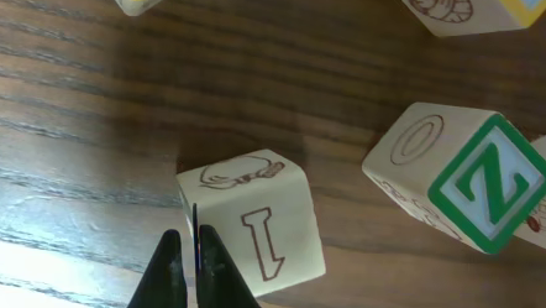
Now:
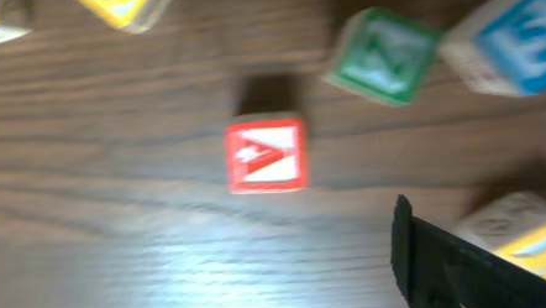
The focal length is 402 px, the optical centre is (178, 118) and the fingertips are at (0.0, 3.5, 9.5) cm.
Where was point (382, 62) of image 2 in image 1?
[484, 190]
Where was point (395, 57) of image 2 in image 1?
[504, 188]
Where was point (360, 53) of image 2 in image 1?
[465, 168]
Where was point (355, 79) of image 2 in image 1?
[448, 205]
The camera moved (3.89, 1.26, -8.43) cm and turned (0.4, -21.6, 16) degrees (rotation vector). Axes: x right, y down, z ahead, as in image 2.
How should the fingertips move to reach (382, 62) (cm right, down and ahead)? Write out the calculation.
Same point in image 1: (484, 190)
Lens distortion: small
With the camera's turn undone = (484, 190) rotated by (-0.4, 21.6, -16) degrees = (859, 69)
Shift in x = 859 - 382 = 477 px
Pixels from centre = 859 - 178 = 681 px
Depth = (focal length × move right - pixels from centre × move ahead) / shift = (402 × 3.89 - 681 × (-8.43)) / 477 = (1563.78 - (-5740.83)) / 477 = 7304.61 / 477 = 15.3 cm
Right of the camera = (x - centre x) × depth / focal length = (382 - 178) × 15.3 / 402 = 7.8 cm
Down from the camera = (y - centre y) × depth / focal length = (62 - 118) × 15.3 / 402 = -2.1 cm
Offset = (right, down, depth) - fingertips = (7.8, -2.1, 15.3) - (0.0, 3.5, 9.5) = (7.8, -5.6, 5.8) cm
Between the fingers? no
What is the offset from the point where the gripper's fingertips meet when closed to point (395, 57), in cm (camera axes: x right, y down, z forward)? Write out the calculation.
Same point in image 1: (504, 188)
Lens distortion: small
With the camera's turn undone = (504, 188) rotated by (-0.4, 21.6, -16) degrees = (906, 56)
Shift in x = 906 - 395 = 511 px
Pixels from centre = 906 - 178 = 728 px
Depth = (focal length × move right - pixels from centre × move ahead) / shift = (402 × 3.89 - 728 × (-8.43)) / 511 = (1563.78 - (-6137.04)) / 511 = 7700.82 / 511 = 15.1 cm
Right of the camera = (x - centre x) × depth / focal length = (395 - 178) × 15.1 / 402 = 8.2 cm
Down from the camera = (y - centre y) × depth / focal length = (57 - 118) × 15.1 / 402 = -2.3 cm
Offset = (right, down, depth) - fingertips = (8.2, -2.3, 15.1) - (0.0, 3.5, 9.5) = (8.2, -5.8, 5.6) cm
Between the fingers? no
